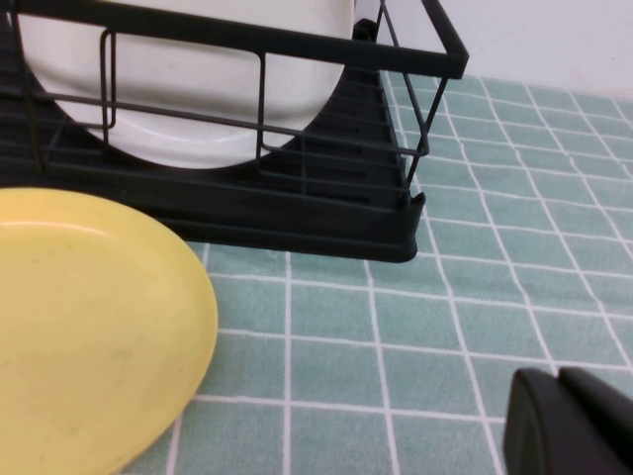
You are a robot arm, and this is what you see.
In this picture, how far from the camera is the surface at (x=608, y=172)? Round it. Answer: It's roughly 21 inches from the lens.
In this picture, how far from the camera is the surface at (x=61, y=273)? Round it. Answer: It's roughly 13 inches from the lens.
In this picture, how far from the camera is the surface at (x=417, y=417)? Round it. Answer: It's roughly 12 inches from the lens.
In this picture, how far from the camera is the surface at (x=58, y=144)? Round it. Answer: It's roughly 14 inches from the lens.
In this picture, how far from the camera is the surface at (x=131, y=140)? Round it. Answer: It's roughly 14 inches from the lens.
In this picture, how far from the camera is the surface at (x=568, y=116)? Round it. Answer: It's roughly 23 inches from the lens.
